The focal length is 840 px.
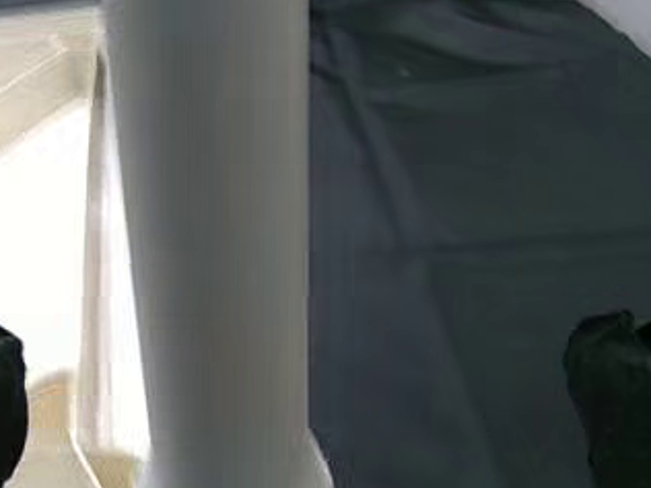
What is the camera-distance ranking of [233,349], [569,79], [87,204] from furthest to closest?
[569,79] → [87,204] → [233,349]

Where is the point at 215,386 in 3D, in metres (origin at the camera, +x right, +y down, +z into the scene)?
(-0.021, 0.026, 0.154)

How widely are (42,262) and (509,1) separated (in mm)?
465

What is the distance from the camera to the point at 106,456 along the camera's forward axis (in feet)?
0.821

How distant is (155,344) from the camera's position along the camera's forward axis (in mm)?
153

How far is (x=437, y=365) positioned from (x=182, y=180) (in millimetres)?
202

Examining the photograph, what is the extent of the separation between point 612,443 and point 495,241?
11.78 inches

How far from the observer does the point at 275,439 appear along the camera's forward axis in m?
0.167

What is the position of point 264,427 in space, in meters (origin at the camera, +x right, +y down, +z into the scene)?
(-0.012, 0.036, 0.163)

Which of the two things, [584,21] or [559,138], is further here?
[584,21]

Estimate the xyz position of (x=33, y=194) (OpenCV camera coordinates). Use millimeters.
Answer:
(-150, -26, 418)

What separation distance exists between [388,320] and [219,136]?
0.220m

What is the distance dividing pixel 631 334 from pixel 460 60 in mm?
505

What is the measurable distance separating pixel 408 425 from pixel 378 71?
0.329 m

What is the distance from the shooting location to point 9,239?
0.380 meters

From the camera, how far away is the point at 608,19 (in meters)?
0.645

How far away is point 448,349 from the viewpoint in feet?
1.063

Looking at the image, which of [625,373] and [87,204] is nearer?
[625,373]

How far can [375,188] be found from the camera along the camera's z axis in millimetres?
432

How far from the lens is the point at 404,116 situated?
50.7 cm

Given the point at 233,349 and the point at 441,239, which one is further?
the point at 441,239

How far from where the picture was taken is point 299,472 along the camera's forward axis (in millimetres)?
179

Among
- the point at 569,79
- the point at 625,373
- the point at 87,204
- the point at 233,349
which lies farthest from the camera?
the point at 569,79
